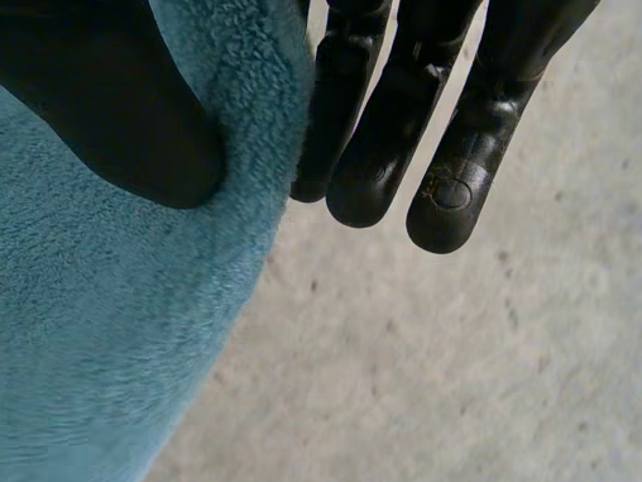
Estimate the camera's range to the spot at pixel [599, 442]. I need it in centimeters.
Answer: 66.3 centimeters
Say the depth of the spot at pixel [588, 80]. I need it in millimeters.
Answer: 732 millimeters
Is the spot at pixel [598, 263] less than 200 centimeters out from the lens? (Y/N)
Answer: Y
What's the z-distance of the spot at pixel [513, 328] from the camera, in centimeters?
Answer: 65.1 centimeters
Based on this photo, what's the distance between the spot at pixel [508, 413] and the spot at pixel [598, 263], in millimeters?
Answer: 239 millimeters
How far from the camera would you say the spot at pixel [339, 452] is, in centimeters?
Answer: 57.4 centimeters
